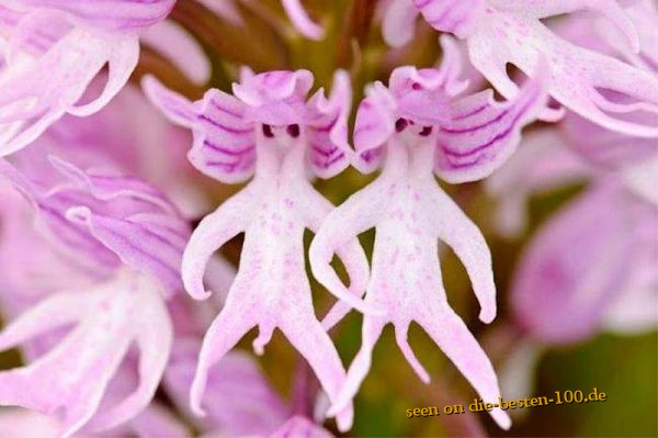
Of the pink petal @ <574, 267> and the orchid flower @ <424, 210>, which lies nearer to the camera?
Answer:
The orchid flower is the nearer one.
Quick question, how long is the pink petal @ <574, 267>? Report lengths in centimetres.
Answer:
Around 1.2 centimetres long.
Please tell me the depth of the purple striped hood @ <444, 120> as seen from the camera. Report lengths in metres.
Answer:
That's 0.125 metres.
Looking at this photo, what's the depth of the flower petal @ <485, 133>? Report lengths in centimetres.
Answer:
I'd say 12.5 centimetres.
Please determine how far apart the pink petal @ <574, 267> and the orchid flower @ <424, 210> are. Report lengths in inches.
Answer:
Roughly 1.3 inches.
